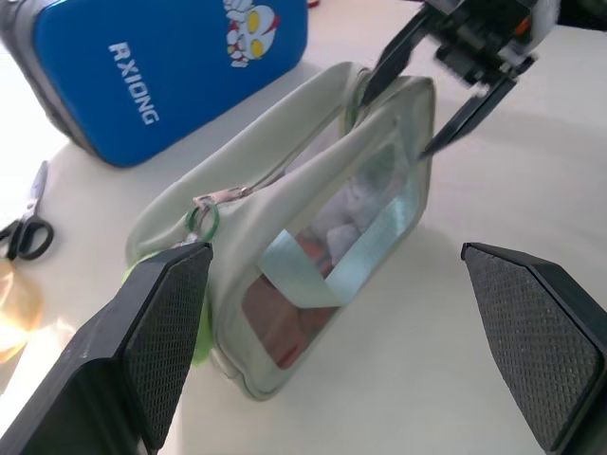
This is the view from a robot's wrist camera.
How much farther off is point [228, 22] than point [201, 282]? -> It's 352 mm deeper.
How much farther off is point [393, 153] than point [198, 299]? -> It's 184 mm deeper.
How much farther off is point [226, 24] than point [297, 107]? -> It's 181 mm deeper.
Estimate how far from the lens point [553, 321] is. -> 66 mm from the camera.
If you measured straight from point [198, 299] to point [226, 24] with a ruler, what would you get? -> About 444 mm apart.
